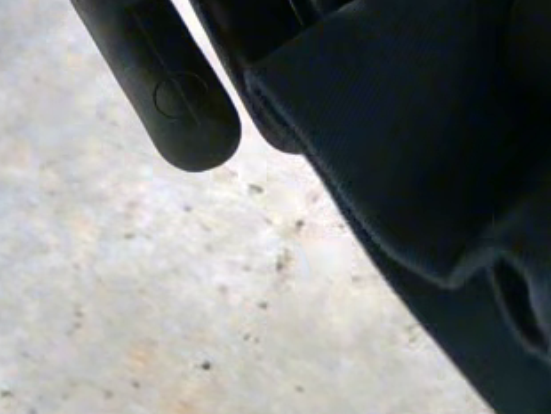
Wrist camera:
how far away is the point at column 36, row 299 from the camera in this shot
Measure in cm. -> about 70.0 cm
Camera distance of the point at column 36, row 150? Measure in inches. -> about 31.8 in
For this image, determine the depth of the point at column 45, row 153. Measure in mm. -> about 798 mm
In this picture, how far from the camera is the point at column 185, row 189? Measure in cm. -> about 70.7 cm
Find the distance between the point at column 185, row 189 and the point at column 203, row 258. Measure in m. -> about 0.085 m
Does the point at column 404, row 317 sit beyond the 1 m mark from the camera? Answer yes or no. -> no
